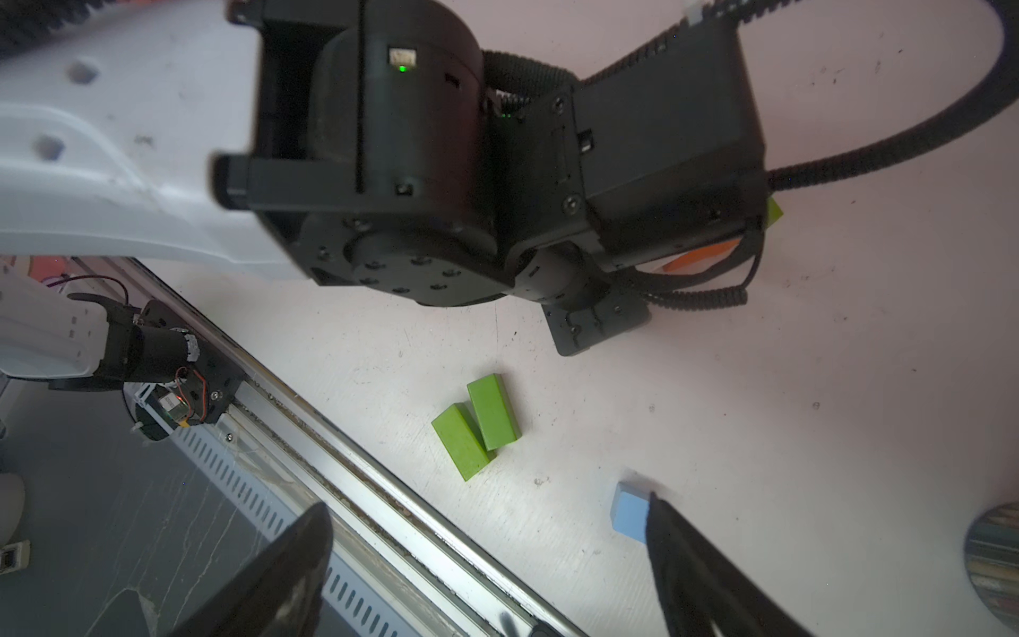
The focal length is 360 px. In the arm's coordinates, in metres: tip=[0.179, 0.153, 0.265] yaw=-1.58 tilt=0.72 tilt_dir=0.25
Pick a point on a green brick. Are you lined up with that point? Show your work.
Green brick: at (490, 401)
Going straight down, the gripper lands at: (556, 440)
Offset right in the image: about -0.058 m
Offset up in the image: about 0.032 m
Image right, in the arm's axes = (cos(yaw), sin(yaw)) = (cos(-1.58), sin(-1.58)) = (-0.009, -1.000)
Image up, in the arm's axes = (-sin(yaw), cos(yaw)) = (1.000, -0.009)
Move = offset right * image right + offset up * image up = -0.058 * (-0.009, -1.000) + 0.032 * (1.000, -0.009) = (0.033, 0.058) m
New position = tip + move = (0.179, 0.153) + (0.033, 0.058) = (0.212, 0.211) m
Distance to move = sqrt(0.033^2 + 0.058^2) = 0.067 m
Lined up (within 0.02 m)? 0.067 >= 0.02, so no
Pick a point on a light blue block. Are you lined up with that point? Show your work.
Light blue block: at (631, 502)
Going straight down, the gripper lands at: (556, 440)
Offset right in the image: about 0.061 m
Offset up in the image: about -0.042 m
Image right, in the arm's axes = (cos(yaw), sin(yaw)) = (cos(-1.58), sin(-1.58)) = (-0.009, -1.000)
Image up, in the arm's axes = (-sin(yaw), cos(yaw)) = (1.000, -0.009)
Move = offset right * image right + offset up * image up = 0.061 * (-0.009, -1.000) + (-0.042) * (1.000, -0.009) = (-0.043, -0.061) m
New position = tip + move = (0.179, 0.153) + (-0.043, -0.061) = (0.136, 0.092) m
Distance to move = sqrt((-0.043)^2 + (-0.061)^2) = 0.075 m
Lined up (within 0.02 m)? 0.075 >= 0.02, so no
